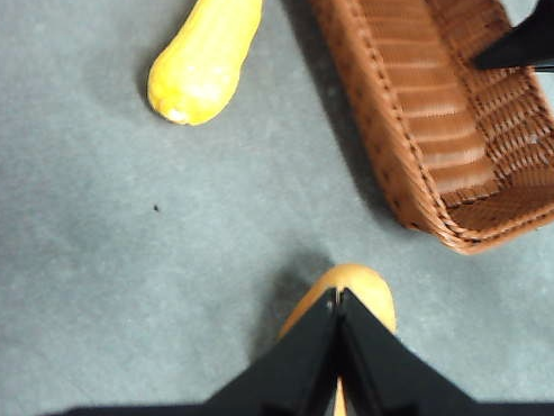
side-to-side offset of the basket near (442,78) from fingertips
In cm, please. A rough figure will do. Right by 9 cm
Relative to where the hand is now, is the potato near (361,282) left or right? Right
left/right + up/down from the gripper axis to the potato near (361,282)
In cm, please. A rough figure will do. Right by 1 cm; down by 7 cm
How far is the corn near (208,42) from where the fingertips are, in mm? About 210 mm
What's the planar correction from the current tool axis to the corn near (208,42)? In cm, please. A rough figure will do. Left by 7 cm; up by 5 cm
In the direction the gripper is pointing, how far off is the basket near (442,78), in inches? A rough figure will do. About 14 in
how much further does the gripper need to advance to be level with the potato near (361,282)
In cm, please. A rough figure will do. About 13 cm
